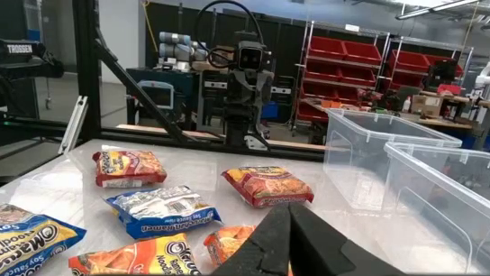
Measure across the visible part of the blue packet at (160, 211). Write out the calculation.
Actual size ≈ 12.0 cm
Endpoints: (119, 217), (210, 205)
Size in pixels = √((210 − 119)² + (217 − 205)²) = 92 px
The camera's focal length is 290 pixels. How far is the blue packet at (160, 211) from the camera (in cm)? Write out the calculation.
Distance = focal length × actual size ÷ size in pixels = 290 × 12.0 ÷ 92 = 37.8 cm
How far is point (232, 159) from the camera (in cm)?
70.7
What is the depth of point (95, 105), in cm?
69.4
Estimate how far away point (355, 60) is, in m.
4.175
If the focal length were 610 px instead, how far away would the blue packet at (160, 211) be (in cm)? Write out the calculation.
Distance = focal length × actual size ÷ size in pixels = 610 × 12.0 ÷ 92 = 79.6 cm
